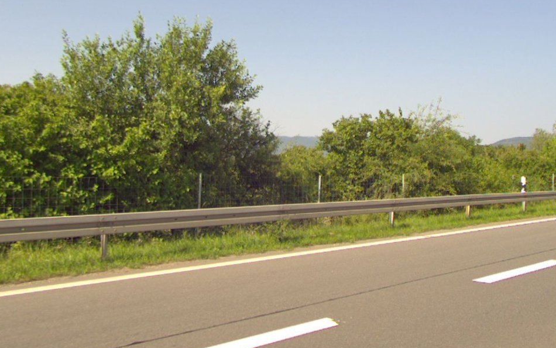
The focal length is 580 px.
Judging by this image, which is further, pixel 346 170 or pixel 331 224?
pixel 346 170

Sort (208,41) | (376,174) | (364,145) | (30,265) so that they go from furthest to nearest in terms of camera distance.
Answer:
(364,145) > (376,174) > (208,41) > (30,265)

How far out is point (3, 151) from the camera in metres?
10.1

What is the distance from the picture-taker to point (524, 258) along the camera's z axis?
10.0m

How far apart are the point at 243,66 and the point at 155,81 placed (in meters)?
2.55

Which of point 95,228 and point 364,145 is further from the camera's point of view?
point 364,145

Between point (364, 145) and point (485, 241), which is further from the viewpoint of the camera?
point (364, 145)

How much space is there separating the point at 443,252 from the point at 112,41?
29.0 ft

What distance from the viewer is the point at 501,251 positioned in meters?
11.0

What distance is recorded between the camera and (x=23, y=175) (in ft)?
33.7

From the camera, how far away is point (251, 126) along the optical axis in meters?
16.1

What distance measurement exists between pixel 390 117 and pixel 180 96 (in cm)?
1229

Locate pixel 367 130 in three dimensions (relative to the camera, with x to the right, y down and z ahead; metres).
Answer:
(3.18, -1.47, 20.83)

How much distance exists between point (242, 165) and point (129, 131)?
6626 millimetres

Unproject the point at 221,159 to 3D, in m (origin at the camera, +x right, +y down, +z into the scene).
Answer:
(-1.55, -0.39, 15.78)

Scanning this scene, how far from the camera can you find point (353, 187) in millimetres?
20181

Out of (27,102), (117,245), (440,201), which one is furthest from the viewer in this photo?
(440,201)

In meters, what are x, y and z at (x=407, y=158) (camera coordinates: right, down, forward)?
(4.29, -0.51, 19.43)

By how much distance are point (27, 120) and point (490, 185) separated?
1759 cm

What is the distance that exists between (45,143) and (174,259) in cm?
335

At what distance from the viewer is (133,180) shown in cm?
1137

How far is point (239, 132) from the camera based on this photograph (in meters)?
15.8

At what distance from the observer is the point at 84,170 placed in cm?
1128
